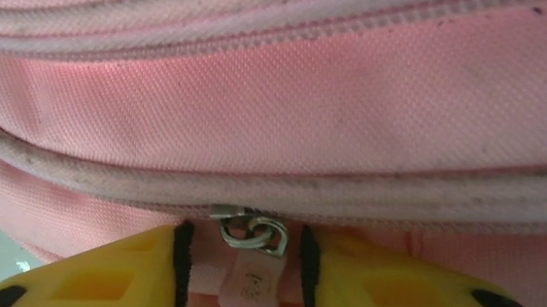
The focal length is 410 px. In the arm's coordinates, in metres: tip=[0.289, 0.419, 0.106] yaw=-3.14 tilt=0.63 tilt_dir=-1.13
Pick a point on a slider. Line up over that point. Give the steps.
Slider: at (244, 227)
Where the gripper would land: (245, 244)
Gap right in the picture ≈ 0.004 m
Gap up in the picture ≈ 0.007 m
Picture right, in the arm's axes = (cos(yaw), sin(yaw)) = (cos(-3.14), sin(-3.14)) = (-1.000, -0.002)
Picture up, in the arm's axes = (-sin(yaw), cos(yaw)) = (0.002, -1.000)
Move = gap right × picture right + gap up × picture up = 0.004 × (-1.000, -0.002) + 0.007 × (0.002, -1.000) = (-0.004, -0.007) m
Target = tip + move = (0.289, 0.419) + (-0.004, -0.007) = (0.285, 0.412) m
Length of the move = √((-0.004)² + (-0.007)²) = 0.008 m
Lined up already (within 0.02 m)? 0.008 < 0.02, so yes
